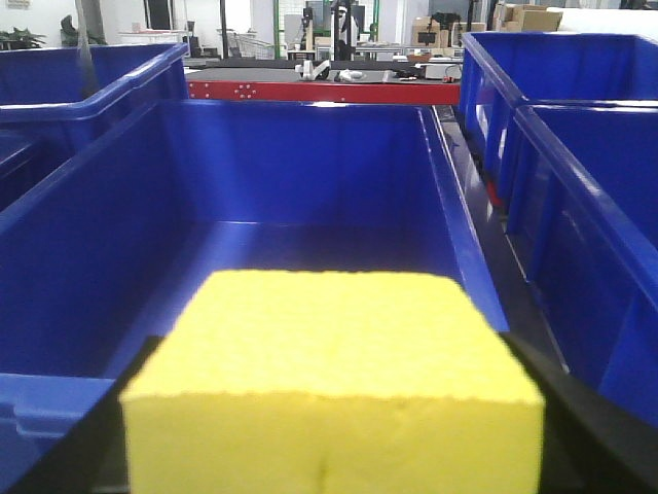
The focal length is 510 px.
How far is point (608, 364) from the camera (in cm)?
37.3
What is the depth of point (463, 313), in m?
0.094
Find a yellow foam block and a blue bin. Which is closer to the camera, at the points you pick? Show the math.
Yellow foam block: pixel (293, 383), depth ~ 6.8 cm
Blue bin: pixel (583, 206), depth ~ 41.3 cm
Comparison: 6.8 < 41.3
Closer to the camera: yellow foam block
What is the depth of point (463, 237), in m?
0.361
